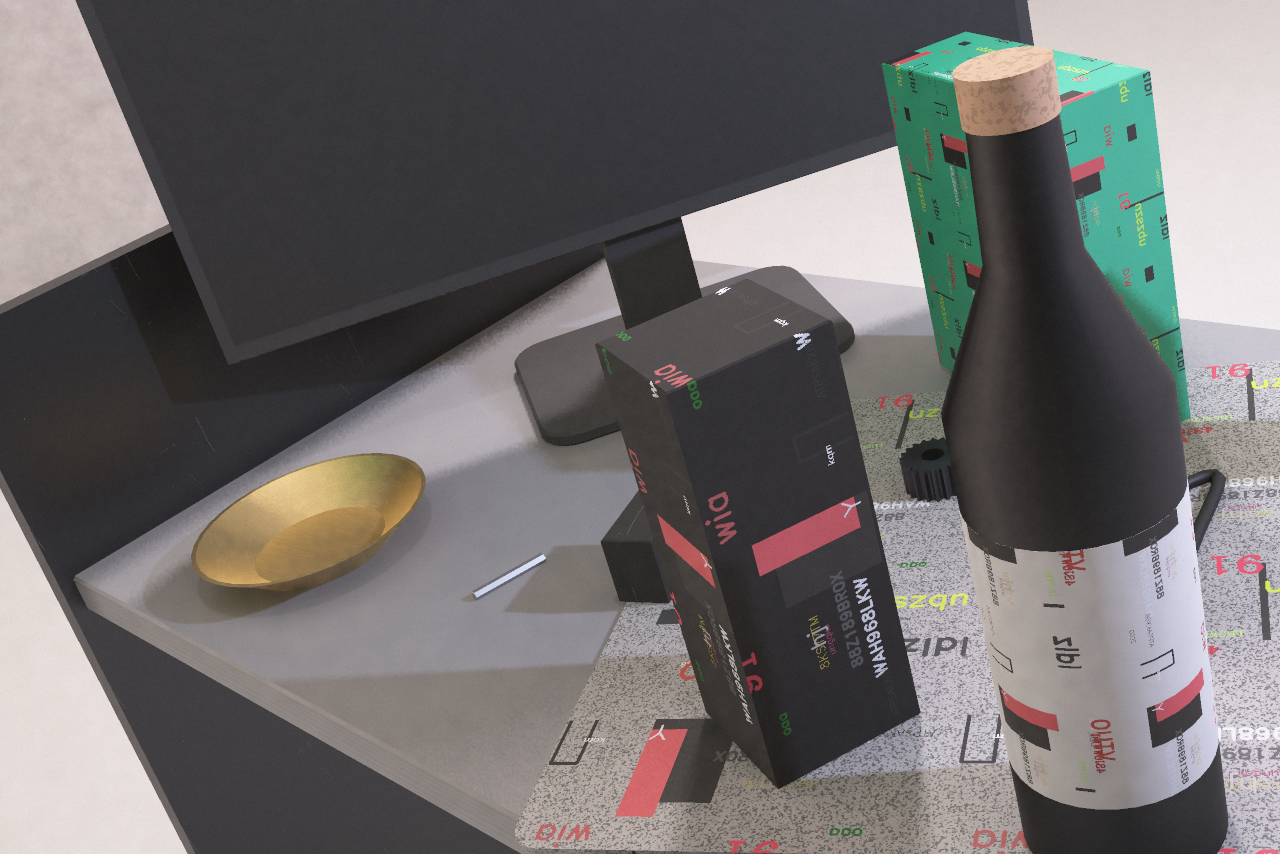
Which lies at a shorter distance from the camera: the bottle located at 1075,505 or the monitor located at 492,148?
bottle
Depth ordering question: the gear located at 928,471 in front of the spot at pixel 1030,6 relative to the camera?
Yes
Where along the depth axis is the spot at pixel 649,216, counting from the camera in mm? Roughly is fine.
1047
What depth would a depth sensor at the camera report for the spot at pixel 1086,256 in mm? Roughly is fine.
491
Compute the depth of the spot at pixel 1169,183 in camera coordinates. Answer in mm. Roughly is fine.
2878
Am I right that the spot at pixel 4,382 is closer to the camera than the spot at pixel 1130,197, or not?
No
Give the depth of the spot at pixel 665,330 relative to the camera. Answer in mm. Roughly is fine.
634
